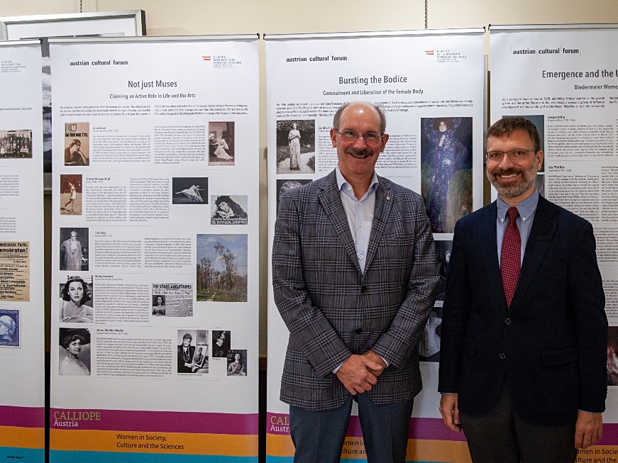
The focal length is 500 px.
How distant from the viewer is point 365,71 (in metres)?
2.48

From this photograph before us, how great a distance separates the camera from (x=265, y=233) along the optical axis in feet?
9.26

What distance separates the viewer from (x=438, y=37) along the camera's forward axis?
2.47 m

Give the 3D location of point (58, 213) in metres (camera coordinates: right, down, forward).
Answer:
(-1.31, -0.10, 2.60)

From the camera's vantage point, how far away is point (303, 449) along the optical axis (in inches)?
79.3

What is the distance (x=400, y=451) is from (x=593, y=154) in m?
1.65

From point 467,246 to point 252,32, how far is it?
1769 millimetres

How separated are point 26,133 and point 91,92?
1.44ft

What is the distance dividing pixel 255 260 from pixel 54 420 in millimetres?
1369

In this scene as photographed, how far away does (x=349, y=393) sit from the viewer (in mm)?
1995

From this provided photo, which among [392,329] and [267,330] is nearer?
[392,329]

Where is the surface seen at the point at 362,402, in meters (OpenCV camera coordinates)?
(0.21, 0.68, 2.01)

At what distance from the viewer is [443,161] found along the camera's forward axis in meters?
2.47

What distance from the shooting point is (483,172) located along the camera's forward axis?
2512 mm

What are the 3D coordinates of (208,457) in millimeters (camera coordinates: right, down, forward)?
(-520, 1167, 2587)

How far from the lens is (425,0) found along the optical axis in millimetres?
2797

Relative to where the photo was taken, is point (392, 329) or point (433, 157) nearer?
point (392, 329)

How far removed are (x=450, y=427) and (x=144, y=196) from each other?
1801 millimetres

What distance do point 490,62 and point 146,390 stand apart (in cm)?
238

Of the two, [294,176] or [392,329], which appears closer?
[392,329]

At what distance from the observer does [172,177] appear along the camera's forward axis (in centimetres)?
257
